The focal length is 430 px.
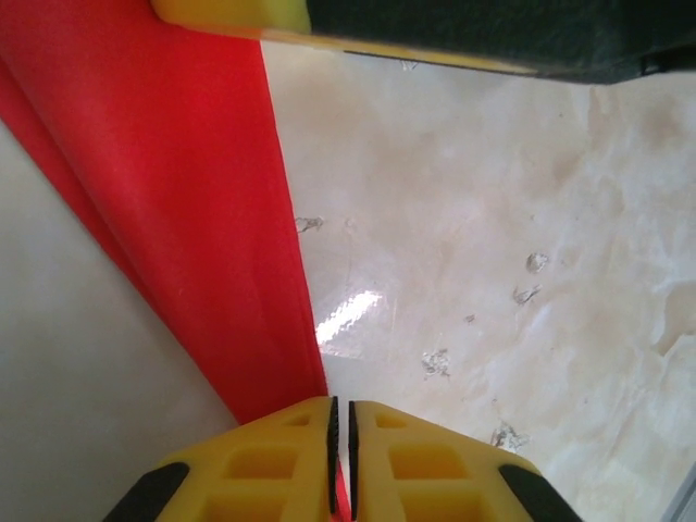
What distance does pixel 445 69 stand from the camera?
0.11 meters

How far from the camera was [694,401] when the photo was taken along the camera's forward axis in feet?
0.63

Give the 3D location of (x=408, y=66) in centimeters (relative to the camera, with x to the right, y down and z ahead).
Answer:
(1.6, -4.8, 10.3)

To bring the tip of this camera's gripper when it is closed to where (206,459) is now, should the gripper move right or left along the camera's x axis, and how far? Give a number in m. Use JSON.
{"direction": "left", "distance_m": 0.021}

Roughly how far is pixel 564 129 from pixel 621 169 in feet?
0.11

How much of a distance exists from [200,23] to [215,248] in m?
0.04

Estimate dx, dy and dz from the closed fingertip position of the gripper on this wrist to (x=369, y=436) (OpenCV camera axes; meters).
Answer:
(0.004, -0.005, -0.022)

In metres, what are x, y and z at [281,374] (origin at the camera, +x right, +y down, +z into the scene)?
(-0.013, 0.023, 0.092)

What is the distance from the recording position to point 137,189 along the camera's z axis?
0.07 meters

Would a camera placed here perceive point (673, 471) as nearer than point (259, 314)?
No

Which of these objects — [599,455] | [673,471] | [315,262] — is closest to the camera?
[315,262]

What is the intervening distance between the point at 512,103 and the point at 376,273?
65 millimetres

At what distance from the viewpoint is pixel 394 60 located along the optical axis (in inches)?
3.96

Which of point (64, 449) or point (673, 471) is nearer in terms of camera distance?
point (64, 449)

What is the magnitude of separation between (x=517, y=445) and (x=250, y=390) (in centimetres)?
9.2

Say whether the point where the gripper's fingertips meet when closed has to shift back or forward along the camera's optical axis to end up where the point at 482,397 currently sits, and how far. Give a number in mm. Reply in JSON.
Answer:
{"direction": "forward", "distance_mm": 30}

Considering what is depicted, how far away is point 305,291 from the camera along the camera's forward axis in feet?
0.31

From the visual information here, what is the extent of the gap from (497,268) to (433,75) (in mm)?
56

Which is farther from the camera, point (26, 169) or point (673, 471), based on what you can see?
point (673, 471)

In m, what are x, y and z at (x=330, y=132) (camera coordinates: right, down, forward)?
(-0.002, -0.029, 0.094)

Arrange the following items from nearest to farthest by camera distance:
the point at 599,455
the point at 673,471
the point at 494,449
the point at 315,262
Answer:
the point at 494,449
the point at 315,262
the point at 599,455
the point at 673,471

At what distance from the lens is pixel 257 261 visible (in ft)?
0.28

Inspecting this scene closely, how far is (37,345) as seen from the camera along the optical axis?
0.07 m

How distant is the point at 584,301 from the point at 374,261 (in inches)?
3.45

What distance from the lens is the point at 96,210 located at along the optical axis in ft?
0.24

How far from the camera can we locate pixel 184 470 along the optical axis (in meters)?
0.06

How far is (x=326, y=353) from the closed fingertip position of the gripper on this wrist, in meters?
0.01
